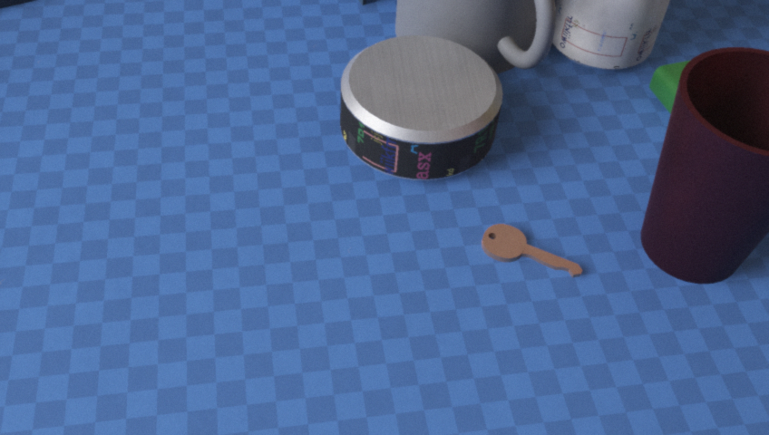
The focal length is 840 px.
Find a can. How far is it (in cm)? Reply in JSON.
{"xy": [419, 107], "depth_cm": 42.3}
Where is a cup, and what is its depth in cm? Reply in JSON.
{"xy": [712, 169], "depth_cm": 34.3}
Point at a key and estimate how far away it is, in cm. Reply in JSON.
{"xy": [517, 247], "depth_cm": 40.7}
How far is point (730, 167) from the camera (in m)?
0.34
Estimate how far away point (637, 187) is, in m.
0.44
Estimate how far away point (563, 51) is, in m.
0.51
